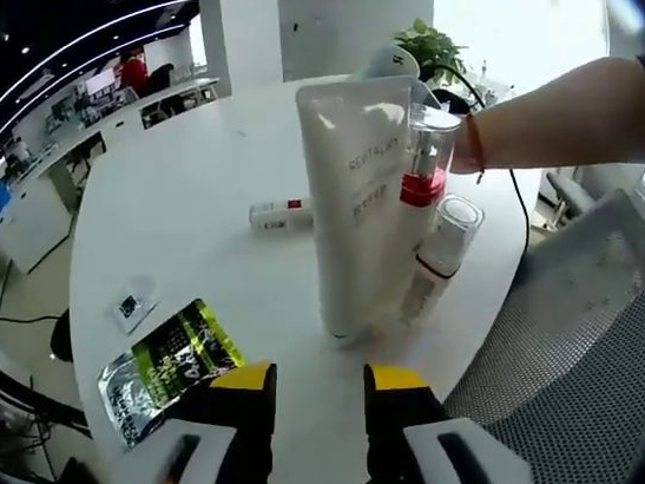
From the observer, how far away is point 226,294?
0.756ft

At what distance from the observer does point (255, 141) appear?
493mm

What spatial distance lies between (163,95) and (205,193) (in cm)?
252.2

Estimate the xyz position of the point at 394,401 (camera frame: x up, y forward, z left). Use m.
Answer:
(-0.055, 0.071, -0.026)

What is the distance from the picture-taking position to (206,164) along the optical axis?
430mm

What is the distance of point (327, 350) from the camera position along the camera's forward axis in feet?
0.629

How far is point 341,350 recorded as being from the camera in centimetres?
19.1

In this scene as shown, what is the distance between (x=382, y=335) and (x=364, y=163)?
0.161 m

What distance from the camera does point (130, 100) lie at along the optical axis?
217.5 cm

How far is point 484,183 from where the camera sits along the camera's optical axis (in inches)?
14.66

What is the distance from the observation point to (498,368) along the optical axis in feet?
0.528

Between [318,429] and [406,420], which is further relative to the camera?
[318,429]

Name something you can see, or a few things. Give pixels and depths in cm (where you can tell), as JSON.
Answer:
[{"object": "green packet", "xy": [163, 365], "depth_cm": 17.1}, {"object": "small sachet", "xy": [133, 303], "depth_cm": 21.6}, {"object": "tall white tube", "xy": [357, 213], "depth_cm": 9.2}, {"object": "red band", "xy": [422, 176]}, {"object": "mesh chair", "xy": [564, 388]}, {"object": "clear cap", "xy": [436, 261]}]

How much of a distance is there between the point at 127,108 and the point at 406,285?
10.086 ft

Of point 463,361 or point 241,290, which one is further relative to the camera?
point 241,290

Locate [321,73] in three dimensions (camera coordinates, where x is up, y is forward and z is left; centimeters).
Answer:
(217.9, 269.8, 0.1)

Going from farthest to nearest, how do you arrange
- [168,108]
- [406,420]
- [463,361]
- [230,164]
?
[168,108] > [230,164] > [463,361] > [406,420]

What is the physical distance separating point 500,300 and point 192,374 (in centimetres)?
30.8
